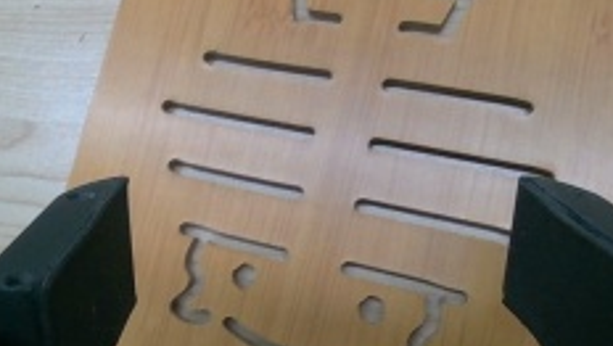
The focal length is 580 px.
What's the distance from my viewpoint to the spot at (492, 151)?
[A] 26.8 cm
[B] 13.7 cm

[B] 13.7 cm

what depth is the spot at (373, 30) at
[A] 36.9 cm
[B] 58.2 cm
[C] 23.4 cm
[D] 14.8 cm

[D] 14.8 cm

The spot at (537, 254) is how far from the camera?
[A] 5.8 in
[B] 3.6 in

[B] 3.6 in

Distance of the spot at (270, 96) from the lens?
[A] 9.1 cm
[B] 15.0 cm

[B] 15.0 cm

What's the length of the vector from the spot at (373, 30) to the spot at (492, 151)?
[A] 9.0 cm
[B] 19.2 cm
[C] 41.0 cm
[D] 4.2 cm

[D] 4.2 cm

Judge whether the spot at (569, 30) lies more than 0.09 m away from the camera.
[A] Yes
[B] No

[A] Yes

